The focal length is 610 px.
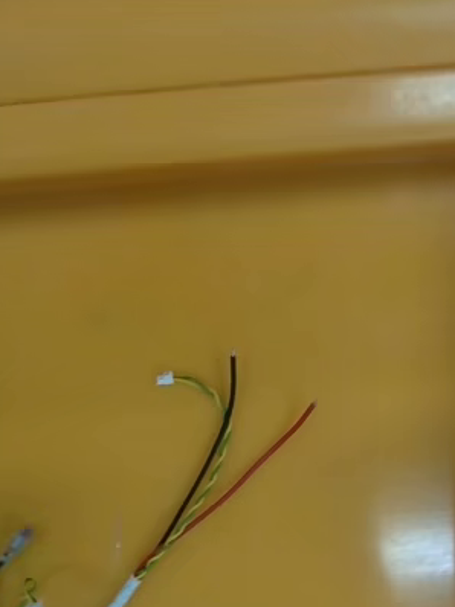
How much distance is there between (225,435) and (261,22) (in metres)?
0.140

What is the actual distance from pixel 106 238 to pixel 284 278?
0.062 m

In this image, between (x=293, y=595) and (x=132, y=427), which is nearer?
(x=132, y=427)

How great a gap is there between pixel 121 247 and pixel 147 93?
0.077m

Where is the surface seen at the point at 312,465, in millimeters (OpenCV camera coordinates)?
(32, 62, 230)

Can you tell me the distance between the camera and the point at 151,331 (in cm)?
21.1

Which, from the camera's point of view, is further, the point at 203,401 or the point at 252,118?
the point at 203,401

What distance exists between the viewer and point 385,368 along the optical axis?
0.733ft

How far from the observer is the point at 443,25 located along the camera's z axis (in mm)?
138

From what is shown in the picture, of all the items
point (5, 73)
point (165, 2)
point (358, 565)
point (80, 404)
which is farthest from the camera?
point (358, 565)

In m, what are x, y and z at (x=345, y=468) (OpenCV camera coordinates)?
(0.045, 0.064, 0.231)

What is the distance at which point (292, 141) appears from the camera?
139 millimetres

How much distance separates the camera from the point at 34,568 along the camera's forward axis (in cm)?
22.7

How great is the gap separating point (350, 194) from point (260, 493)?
0.115m

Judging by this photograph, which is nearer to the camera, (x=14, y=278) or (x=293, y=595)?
(x=14, y=278)

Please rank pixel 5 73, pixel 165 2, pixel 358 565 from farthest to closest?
1. pixel 358 565
2. pixel 165 2
3. pixel 5 73

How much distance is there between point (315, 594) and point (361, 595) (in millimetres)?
20

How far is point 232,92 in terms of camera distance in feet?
0.445

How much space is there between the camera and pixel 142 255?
0.205 metres

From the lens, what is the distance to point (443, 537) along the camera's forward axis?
243 mm

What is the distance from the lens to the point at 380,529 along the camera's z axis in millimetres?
239

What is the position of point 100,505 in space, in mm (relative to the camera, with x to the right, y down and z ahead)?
(-49, 78, 224)
